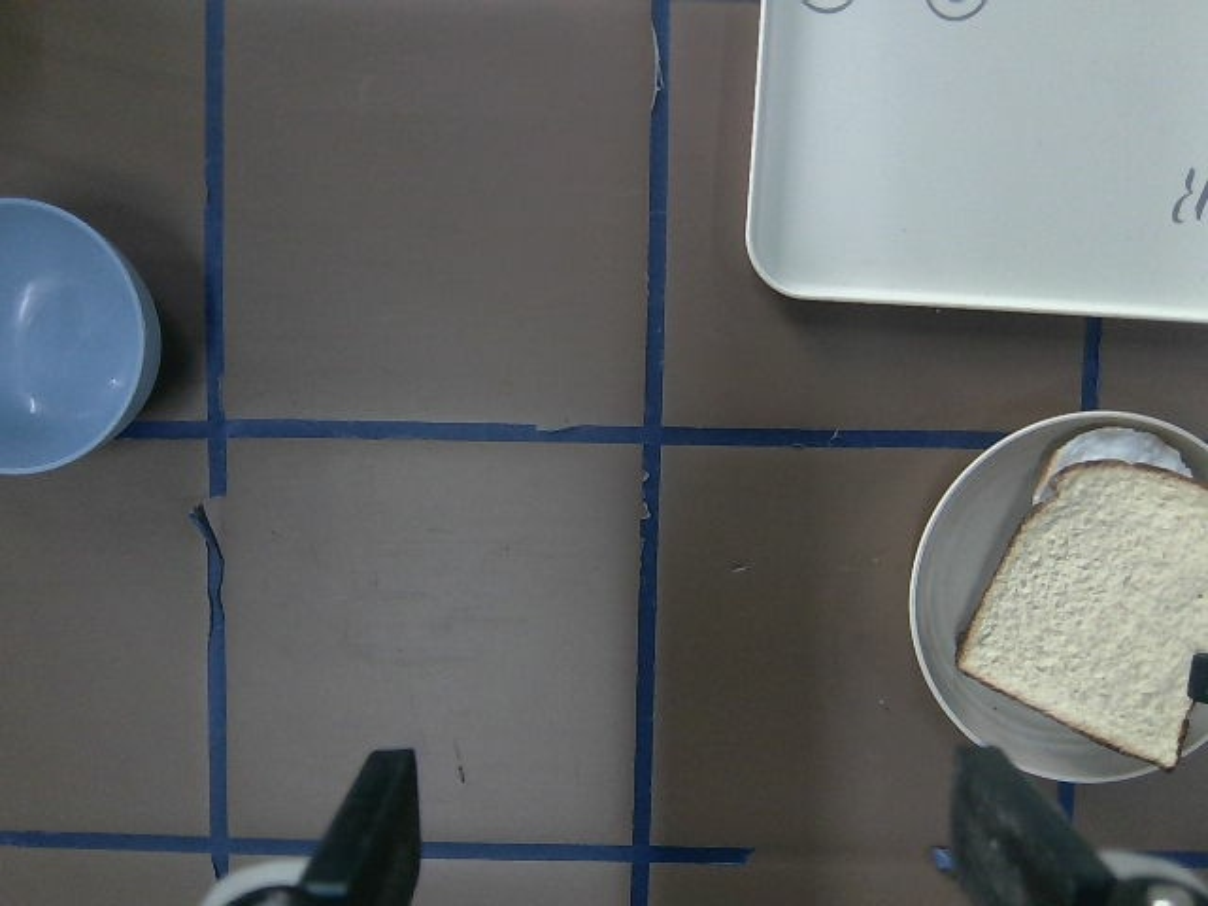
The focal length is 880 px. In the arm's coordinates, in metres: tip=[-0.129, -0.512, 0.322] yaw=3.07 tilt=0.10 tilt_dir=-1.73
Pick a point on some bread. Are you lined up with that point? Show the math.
Bread: pixel (1088, 627)
Where the gripper would land: (631, 550)
Error right in the picture ≈ 0.235 m
Error up in the picture ≈ -0.039 m
Picture right, in the arm's axes = (cos(yaw), sin(yaw)) = (cos(3.07), sin(3.07)) = (-0.997, 0.072)
Picture up, in the arm's axes = (-sin(yaw), cos(yaw)) = (-0.072, -0.997)
Move = error right × picture right + error up × picture up = 0.235 × (-0.997, 0.072) + (-0.039) × (-0.072, -0.997) = (-0.231, 0.056) m
Target = tip + move = (-0.129, -0.512) + (-0.231, 0.056) = (-0.360, -0.456) m
Length of the move = √((-0.231)² + 0.056²) = 0.238 m
Lined up (within 0.02 m)? 0.238 ≥ 0.02, so no
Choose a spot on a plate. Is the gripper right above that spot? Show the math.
Plate: pixel (984, 508)
Where the gripper would land: (631, 550)
Error right in the picture ≈ 0.195 m
Error up in the picture ≈ 0.021 m
Picture right, in the arm's axes = (cos(yaw), sin(yaw)) = (cos(3.07), sin(3.07)) = (-0.997, 0.072)
Picture up, in the arm's axes = (-sin(yaw), cos(yaw)) = (-0.072, -0.997)
Move = error right × picture right + error up × picture up = 0.195 × (-0.997, 0.072) + 0.021 × (-0.072, -0.997) = (-0.196, -0.007) m
Target = tip + move = (-0.129, -0.512) + (-0.196, -0.007) = (-0.325, -0.519) m
Length of the move = √((-0.196)² + (-0.007)²) = 0.196 m
Lined up (within 0.02 m)? 0.196 ≥ 0.02, so no
